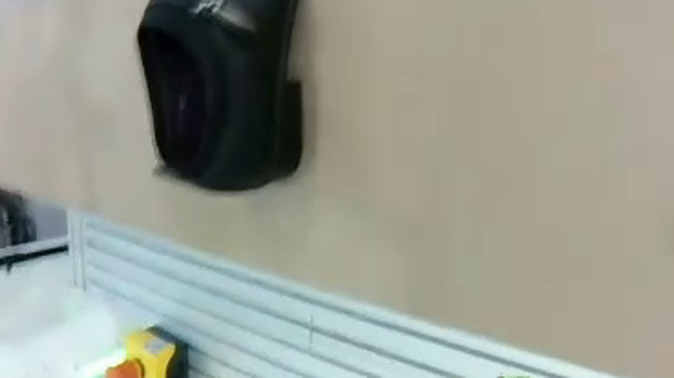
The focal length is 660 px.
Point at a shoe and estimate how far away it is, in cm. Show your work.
Location: (221, 10)
Edge pixels: (147, 7), (295, 10)
Span in pixels = sqrt((295 - 147)**2 + (10 - 7)**2) = 148 px
Physical span ~ 10.1 cm
Distance = focal length * physical span / span in pixels = 660 * 10.1 / 148 = 45.0 cm
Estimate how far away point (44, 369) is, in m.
0.848
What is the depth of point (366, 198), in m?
0.452
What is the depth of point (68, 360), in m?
0.870
